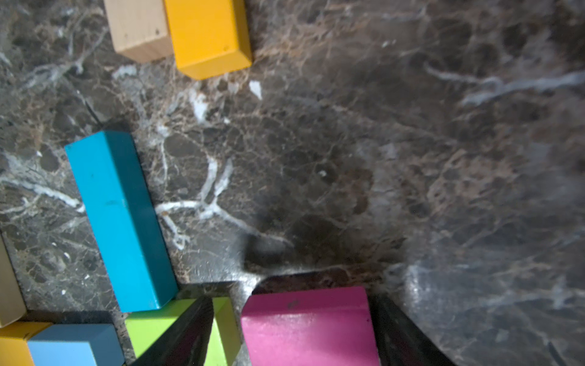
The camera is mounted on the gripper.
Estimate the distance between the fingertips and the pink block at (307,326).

approx. 1.1 centimeters

